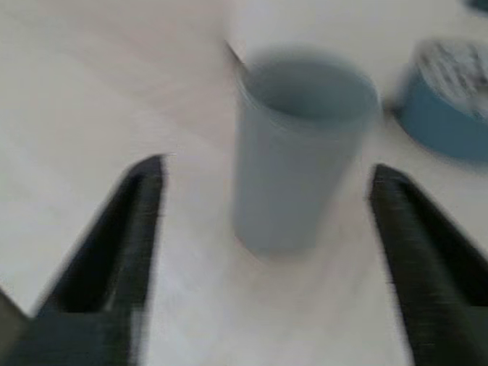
Determine whether the cup is wider than 30 millimeters. Return JSON.

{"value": true}

Along its longest axis, how long is the cup? In millimetres, please. Return JSON.

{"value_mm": 135}

depth of the cup
In millimetres, please. Return JSON.

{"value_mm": 254}

